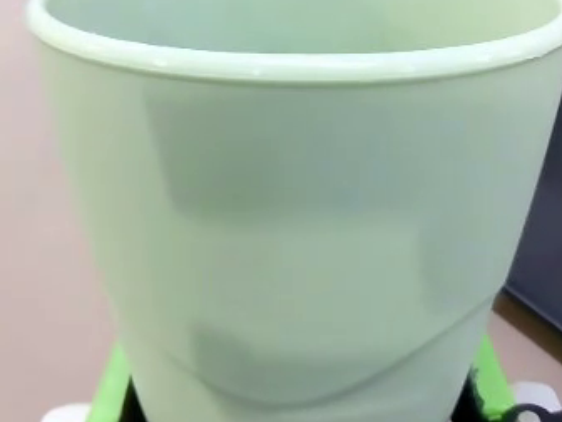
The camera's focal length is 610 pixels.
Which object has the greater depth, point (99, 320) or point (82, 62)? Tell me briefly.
Point (99, 320) is the more distant one.
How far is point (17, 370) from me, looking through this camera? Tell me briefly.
About 23.3 centimetres from the camera.
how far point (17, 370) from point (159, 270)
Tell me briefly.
Just about 19.5 centimetres.
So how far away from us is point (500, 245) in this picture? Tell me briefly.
Looks like 7.8 centimetres.
